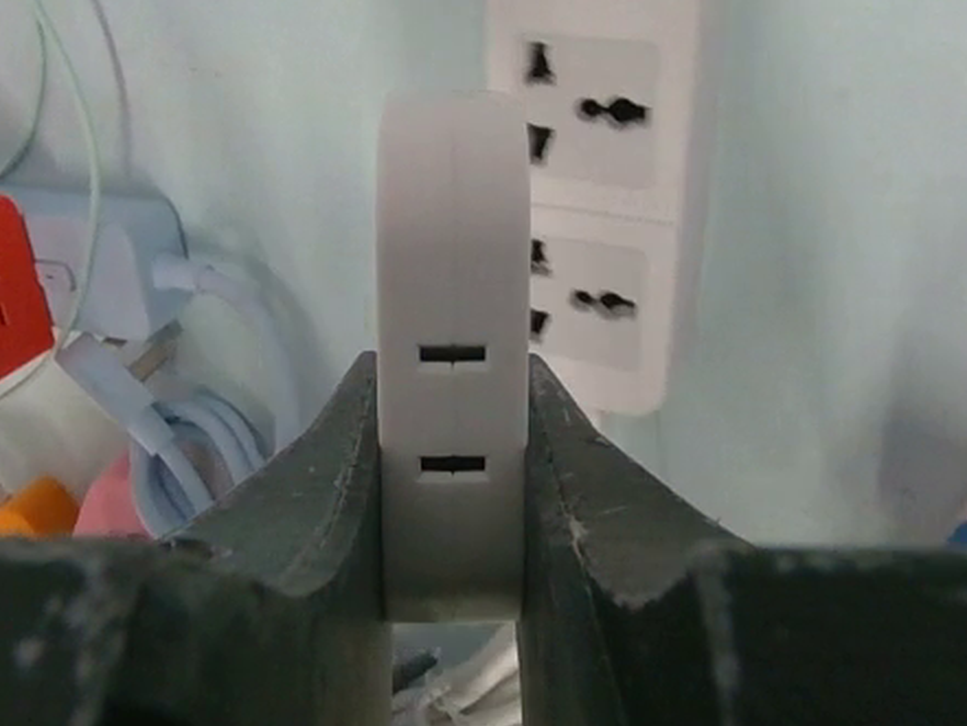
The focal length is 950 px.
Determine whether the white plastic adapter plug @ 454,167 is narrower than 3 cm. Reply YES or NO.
YES.

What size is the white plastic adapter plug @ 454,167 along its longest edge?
6.1 cm.

